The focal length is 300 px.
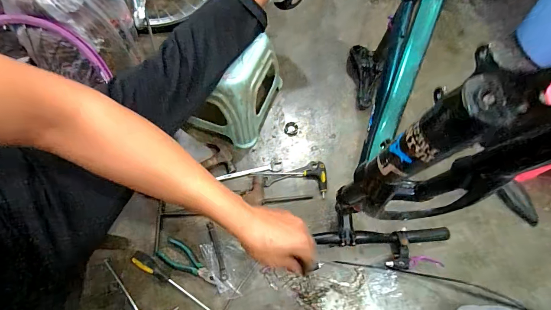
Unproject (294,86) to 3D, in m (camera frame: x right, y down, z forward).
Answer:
(0.063, -0.222, 0.986)

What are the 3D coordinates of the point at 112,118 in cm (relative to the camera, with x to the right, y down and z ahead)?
(-17.7, -4.0, 32.9)

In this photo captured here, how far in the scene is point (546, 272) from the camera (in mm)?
733

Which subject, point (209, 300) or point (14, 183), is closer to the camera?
point (14, 183)

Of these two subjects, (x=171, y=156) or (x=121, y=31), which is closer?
(x=171, y=156)

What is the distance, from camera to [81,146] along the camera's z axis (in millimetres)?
313

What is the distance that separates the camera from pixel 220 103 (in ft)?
2.396

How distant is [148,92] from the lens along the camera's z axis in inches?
22.51

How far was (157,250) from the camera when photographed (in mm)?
735

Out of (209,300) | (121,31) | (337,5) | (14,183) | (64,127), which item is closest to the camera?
(64,127)

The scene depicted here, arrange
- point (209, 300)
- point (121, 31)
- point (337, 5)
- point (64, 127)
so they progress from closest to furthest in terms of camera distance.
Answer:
point (64, 127) → point (209, 300) → point (121, 31) → point (337, 5)

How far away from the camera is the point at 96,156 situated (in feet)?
1.063

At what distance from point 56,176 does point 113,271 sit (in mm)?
370

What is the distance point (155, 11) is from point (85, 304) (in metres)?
0.910

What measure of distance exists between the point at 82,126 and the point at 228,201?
0.596 feet

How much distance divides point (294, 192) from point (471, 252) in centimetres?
46.7

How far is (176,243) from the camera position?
2.430 ft

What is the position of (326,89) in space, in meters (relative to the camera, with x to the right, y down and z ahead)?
(0.163, -0.209, 0.974)

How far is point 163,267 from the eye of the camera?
718 mm

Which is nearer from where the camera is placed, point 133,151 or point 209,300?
point 133,151

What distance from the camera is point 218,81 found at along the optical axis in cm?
69.4

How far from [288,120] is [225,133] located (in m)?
0.199

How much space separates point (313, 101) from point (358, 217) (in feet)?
1.234
